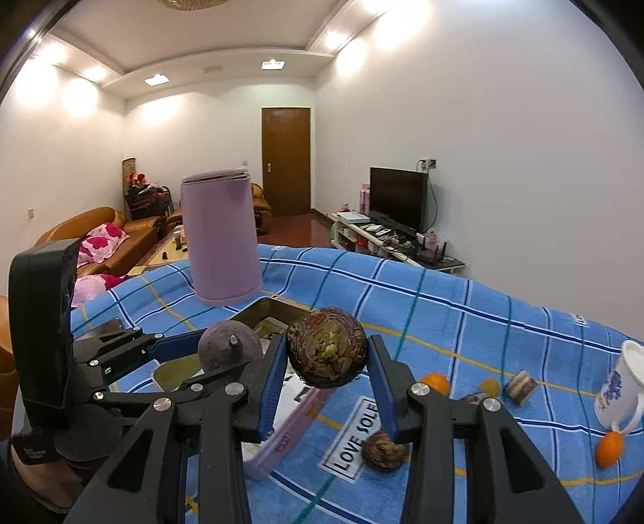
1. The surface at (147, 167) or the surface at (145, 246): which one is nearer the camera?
The surface at (145, 246).
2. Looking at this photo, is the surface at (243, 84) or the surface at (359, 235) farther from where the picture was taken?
The surface at (243, 84).
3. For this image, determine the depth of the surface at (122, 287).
Around 0.38 m.
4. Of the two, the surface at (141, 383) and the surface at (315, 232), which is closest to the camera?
The surface at (141, 383).
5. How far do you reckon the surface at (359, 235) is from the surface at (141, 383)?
Around 2.06 m.
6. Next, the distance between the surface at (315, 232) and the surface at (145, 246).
Around 2.29 m.
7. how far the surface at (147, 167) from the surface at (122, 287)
Around 4.32 m.
